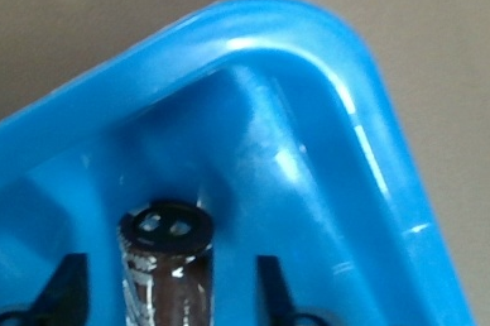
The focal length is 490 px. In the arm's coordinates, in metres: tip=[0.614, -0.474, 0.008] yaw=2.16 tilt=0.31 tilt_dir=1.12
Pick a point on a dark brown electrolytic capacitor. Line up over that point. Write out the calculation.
Dark brown electrolytic capacitor: at (164, 308)
Where the gripper would land: (170, 296)
Error right in the picture ~ -0.003 m
Error up in the picture ~ 0.008 m, after correcting for the viewing angle (in raw pixels, the point is below the landing spot)
Picture right, in the arm's axes = (cos(yaw), sin(yaw)) = (cos(2.16), sin(2.16)) = (-0.556, 0.831)
Picture up, in the arm's axes = (-sin(yaw), cos(yaw)) = (-0.831, -0.556)
Move = error right * picture right + error up * picture up = -0.003 * (-0.556, 0.831) + 0.008 * (-0.831, -0.556) = (-0.005, -0.007) m
Target = tip + move = (0.614, -0.474) + (-0.005, -0.007) = (0.609, -0.481) m
Length of the move = sqrt((-0.005)**2 + (-0.007)**2) = 0.009 m
Lined up before moving (within 0.02 m)? 0.009 < 0.02, so yes
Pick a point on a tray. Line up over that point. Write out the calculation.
Tray: at (211, 43)
Where the gripper would land: (170, 296)
Error right in the picture ~ 0.011 m
Error up in the picture ~ 0.090 m
Picture right, in the arm's axes = (cos(yaw), sin(yaw)) = (cos(2.16), sin(2.16)) = (-0.556, 0.831)
Picture up, in the arm's axes = (-sin(yaw), cos(yaw)) = (-0.831, -0.556)
Move = error right * picture right + error up * picture up = 0.011 * (-0.556, 0.831) + 0.090 * (-0.831, -0.556) = (-0.081, -0.041) m
Target = tip + move = (0.614, -0.474) + (-0.081, -0.041) = (0.533, -0.515) m
Length of the move = sqrt((-0.081)**2 + (-0.041)**2) = 0.091 m
Lined up before moving (within 0.02 m)? 0.091 >= 0.02, so no
